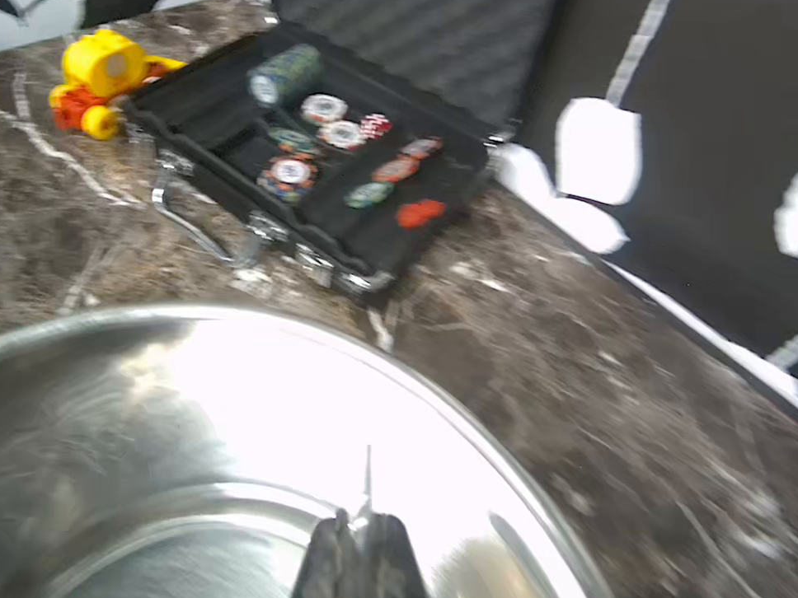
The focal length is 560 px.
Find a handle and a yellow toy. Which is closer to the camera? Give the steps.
Handle: pixel (268, 230), depth ≈ 41.7 cm
Yellow toy: pixel (108, 68), depth ≈ 49.6 cm
Compare the depths: 41.7 < 49.6
Closer: handle
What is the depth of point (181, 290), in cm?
40.8
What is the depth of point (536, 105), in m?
0.50
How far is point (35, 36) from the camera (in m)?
0.65
